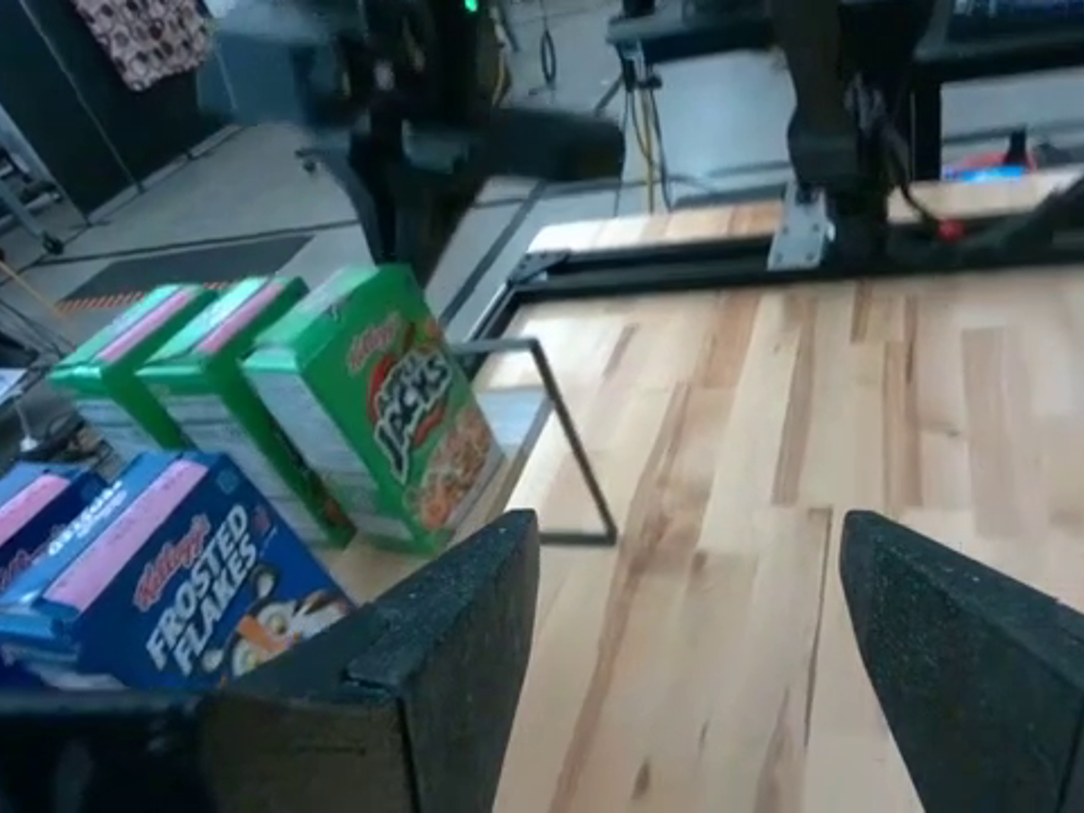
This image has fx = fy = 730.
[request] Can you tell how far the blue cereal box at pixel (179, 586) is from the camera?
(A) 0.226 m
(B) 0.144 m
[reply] A
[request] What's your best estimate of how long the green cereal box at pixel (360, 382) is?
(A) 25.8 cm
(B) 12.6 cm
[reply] B
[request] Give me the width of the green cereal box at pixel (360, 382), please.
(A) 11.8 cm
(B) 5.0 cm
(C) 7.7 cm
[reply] C
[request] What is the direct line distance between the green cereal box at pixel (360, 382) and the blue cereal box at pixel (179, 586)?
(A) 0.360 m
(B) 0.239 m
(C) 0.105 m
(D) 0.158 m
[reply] C
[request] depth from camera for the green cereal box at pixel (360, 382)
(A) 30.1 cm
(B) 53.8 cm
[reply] A
